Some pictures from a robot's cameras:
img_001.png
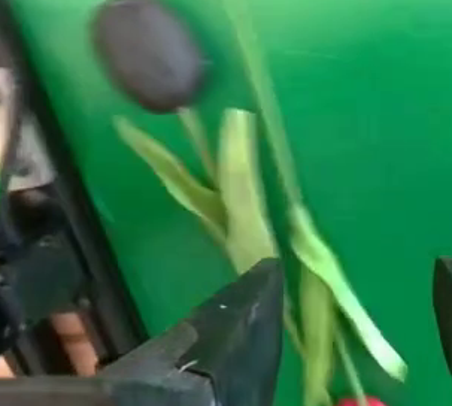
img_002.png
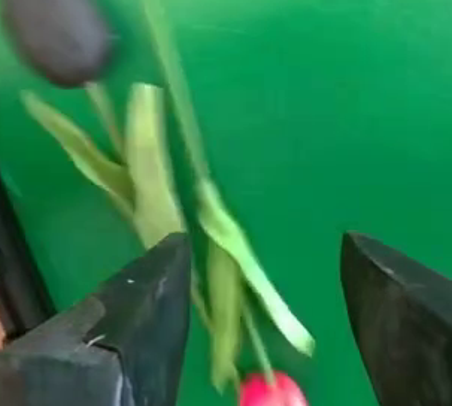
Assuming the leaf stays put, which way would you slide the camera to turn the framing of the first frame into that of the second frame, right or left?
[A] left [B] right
[B]
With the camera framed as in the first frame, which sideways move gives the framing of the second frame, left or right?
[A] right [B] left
[A]
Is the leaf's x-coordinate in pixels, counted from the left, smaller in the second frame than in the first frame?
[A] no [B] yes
[B]
